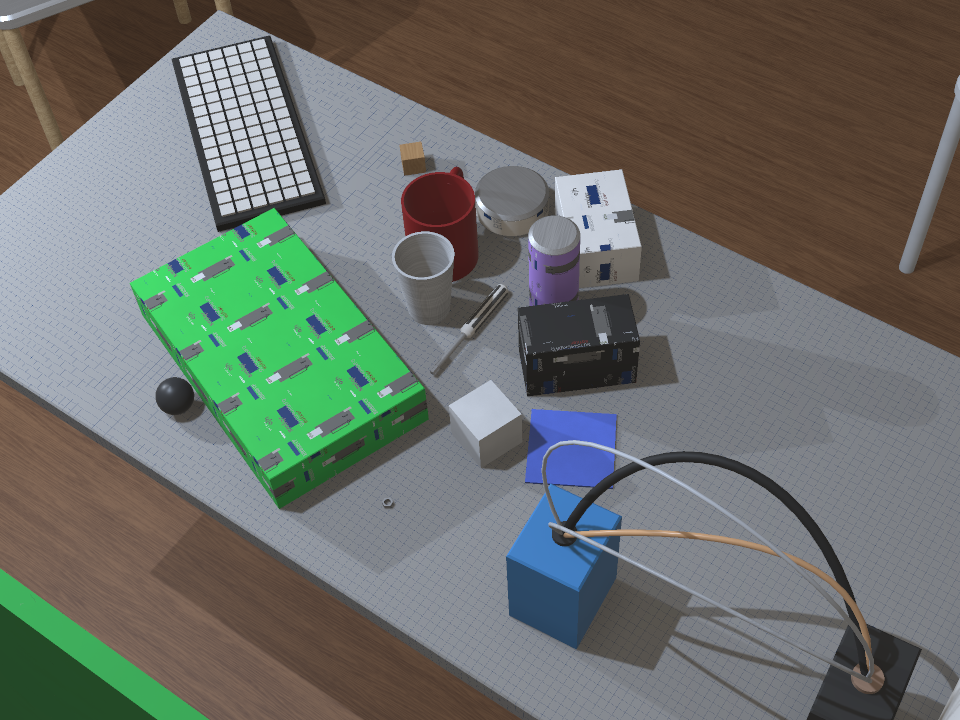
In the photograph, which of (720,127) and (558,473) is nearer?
(558,473)

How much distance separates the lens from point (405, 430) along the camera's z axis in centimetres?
139.7

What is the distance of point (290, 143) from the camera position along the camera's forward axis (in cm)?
163.0

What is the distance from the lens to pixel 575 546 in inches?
46.44

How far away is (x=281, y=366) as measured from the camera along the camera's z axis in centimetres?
138.6

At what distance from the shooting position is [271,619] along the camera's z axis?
7.067ft

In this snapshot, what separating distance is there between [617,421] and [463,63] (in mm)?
1653

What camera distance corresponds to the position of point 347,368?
4.531 ft

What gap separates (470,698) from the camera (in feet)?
6.773

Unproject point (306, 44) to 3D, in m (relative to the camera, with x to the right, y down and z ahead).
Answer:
(-0.377, -0.686, 2.944)

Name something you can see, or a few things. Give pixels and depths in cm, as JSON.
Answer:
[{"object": "can", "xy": [553, 261], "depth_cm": 137.3}]

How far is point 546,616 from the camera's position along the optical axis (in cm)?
123.2

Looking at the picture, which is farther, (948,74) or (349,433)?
(948,74)

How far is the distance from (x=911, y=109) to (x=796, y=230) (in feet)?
1.374

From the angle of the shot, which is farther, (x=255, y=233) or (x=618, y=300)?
(x=255, y=233)

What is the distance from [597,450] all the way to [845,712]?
390 millimetres

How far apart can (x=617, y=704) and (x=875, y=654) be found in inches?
9.43

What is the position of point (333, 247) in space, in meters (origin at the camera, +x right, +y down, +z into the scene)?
(-0.168, -0.129, 1.554)
